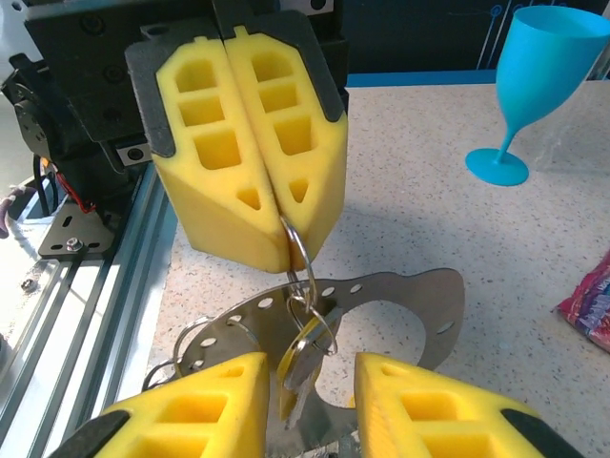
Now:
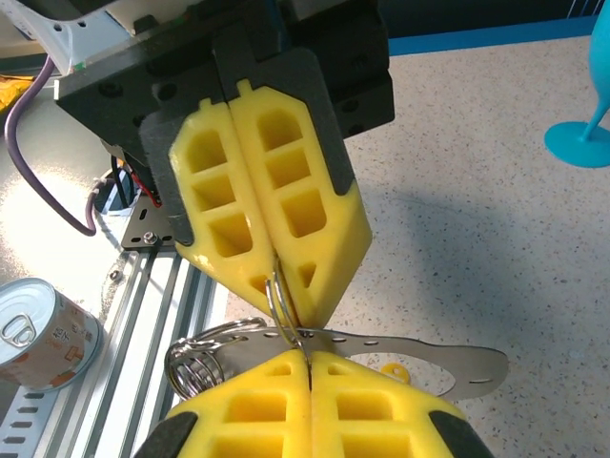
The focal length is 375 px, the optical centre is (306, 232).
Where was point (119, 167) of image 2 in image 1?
[43, 173]
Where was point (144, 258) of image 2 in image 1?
[65, 267]
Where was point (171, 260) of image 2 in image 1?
[97, 268]
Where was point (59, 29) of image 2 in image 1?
out of view
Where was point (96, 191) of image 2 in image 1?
[12, 198]
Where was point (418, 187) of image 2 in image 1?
[356, 200]
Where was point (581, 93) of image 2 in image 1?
[492, 127]
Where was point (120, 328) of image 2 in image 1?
[29, 343]
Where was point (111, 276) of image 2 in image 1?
[23, 285]
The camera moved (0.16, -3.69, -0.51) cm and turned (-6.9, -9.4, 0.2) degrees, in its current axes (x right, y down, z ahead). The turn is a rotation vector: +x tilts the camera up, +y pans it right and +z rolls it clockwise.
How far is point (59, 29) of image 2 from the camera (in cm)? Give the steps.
Match in image 1: out of view, so can't triangulate
Depth ≈ 30.0 cm
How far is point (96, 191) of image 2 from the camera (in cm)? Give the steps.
Match in image 1: (12, 198)
Lens distortion: small
Corrected for the turn = (12, 198) rotated by (6.9, 9.4, -0.2) degrees = (97, 159)
Shift in y = 159 - 191 = -32 px
Pixels from centre = 159 - 232 = -73 px
Depth = (focal length · move down - pixels from centre · move ahead) / shift = (375 · (-3.69) - (-73) · (-0.51)) / (-32) = (-1383.75 - 37.23) / (-32) = -1420.98 / (-32) = 44.4 cm
